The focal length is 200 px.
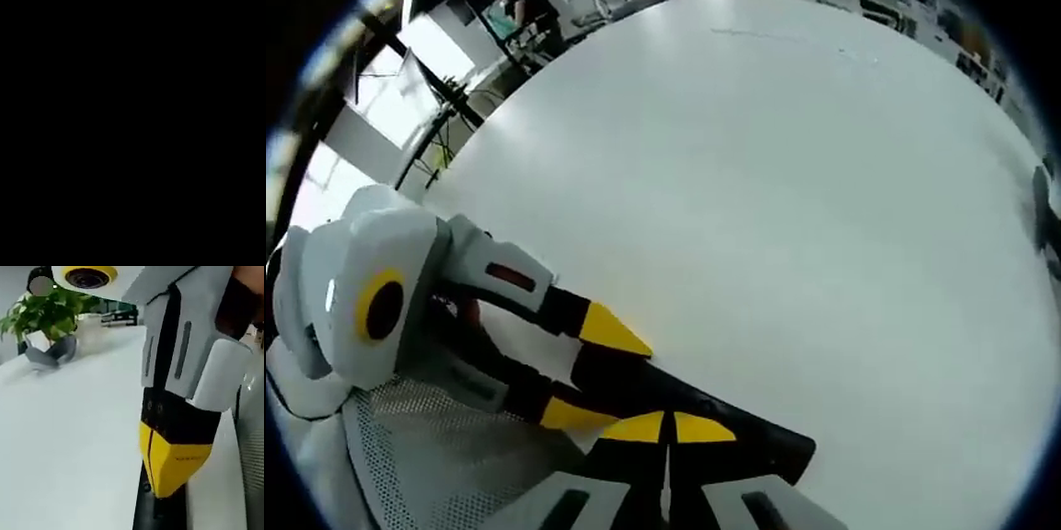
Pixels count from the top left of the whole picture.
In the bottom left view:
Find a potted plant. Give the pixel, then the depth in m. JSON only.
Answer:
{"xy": [45, 318], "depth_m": 0.568}

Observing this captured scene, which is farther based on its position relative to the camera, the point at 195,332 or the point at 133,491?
the point at 133,491

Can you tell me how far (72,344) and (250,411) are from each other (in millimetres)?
548

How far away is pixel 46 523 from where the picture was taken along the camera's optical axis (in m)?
0.129

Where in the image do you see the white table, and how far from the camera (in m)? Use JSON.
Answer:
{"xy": [22, 478], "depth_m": 0.178}

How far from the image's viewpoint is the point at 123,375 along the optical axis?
41.6cm

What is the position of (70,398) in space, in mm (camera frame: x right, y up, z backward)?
(-110, 2, -339)

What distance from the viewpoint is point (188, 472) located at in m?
0.103

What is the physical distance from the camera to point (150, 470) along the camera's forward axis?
0.116m

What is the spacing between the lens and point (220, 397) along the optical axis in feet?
0.260

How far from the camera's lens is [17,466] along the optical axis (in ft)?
0.643

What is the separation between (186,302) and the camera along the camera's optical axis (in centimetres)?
8.5

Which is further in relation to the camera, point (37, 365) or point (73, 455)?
point (37, 365)

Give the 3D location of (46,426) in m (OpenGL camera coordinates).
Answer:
(-0.127, -0.035, -0.266)

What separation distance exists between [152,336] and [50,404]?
0.265 metres

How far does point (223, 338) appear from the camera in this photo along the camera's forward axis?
0.072 m

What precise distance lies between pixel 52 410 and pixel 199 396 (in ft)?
0.934

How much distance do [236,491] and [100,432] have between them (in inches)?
6.56

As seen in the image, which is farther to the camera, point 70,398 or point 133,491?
point 70,398
